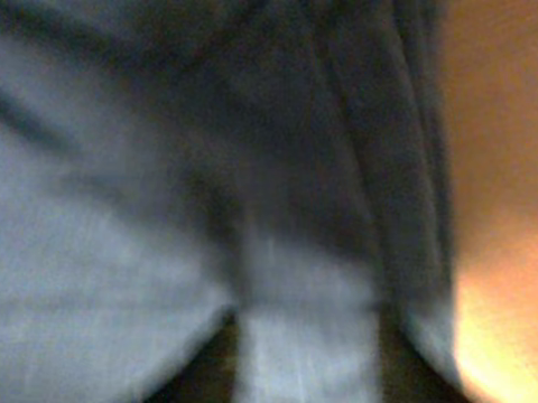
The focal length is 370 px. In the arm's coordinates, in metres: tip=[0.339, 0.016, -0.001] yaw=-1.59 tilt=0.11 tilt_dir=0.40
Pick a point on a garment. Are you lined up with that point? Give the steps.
Garment: pixel (200, 175)
Spot straight below the gripper: (308, 306)
Error right in the image ~ -0.029 m
Error up in the image ~ 0.039 m
Image right, in the arm's axes = (cos(yaw), sin(yaw)) = (cos(-1.59), sin(-1.59)) = (-0.019, -1.000)
Image up, in the arm's axes = (-sin(yaw), cos(yaw)) = (1.000, -0.019)
Move = error right * image right + error up * image up = -0.029 * (-0.019, -1.000) + 0.039 * (1.000, -0.019) = (0.040, 0.028) m
New position = tip + move = (0.339, 0.016) + (0.040, 0.028) = (0.379, 0.044) m
Length of the move = sqrt(0.040**2 + 0.028**2) = 0.049 m
Lined up (within 0.02 m)? 0.049 >= 0.02, so no
